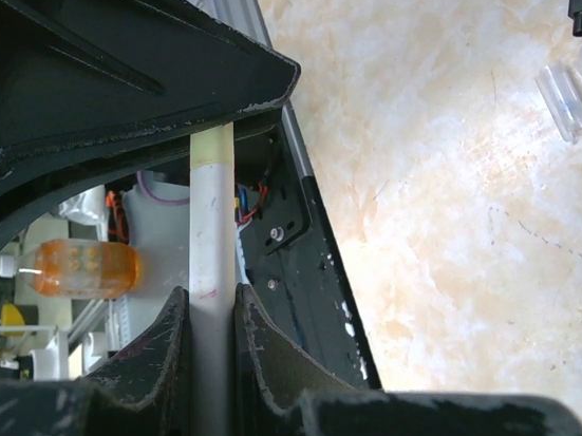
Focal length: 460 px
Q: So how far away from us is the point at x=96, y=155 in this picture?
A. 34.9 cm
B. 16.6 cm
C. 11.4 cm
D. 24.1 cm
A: C.
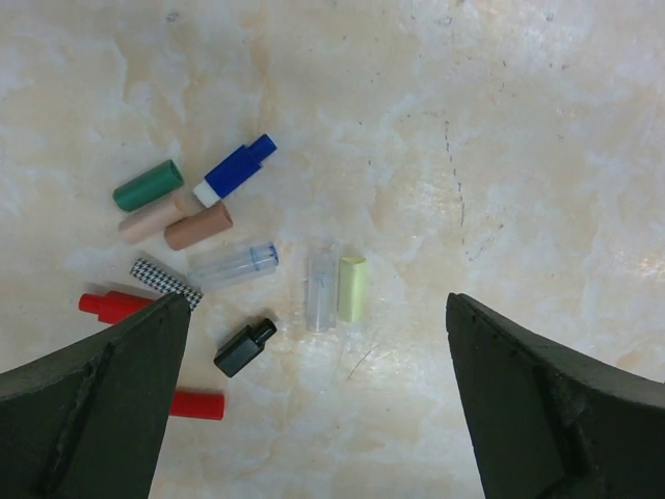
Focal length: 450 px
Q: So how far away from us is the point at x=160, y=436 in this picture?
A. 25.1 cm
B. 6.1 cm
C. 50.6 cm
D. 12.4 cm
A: D.
